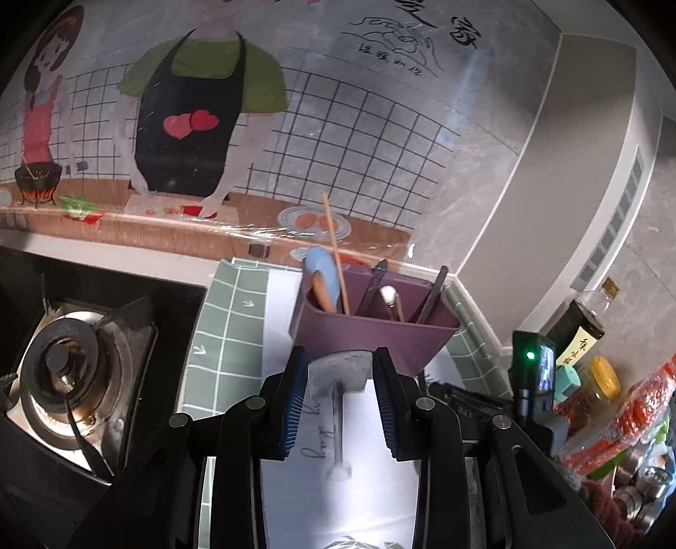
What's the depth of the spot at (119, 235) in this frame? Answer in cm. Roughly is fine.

32 cm

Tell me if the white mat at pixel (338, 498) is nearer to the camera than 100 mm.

no

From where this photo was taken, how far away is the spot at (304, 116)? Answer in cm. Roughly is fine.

29 cm

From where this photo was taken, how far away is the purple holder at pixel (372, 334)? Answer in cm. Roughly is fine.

26 cm

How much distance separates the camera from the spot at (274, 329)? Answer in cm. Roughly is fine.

33 cm

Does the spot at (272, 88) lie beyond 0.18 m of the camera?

yes

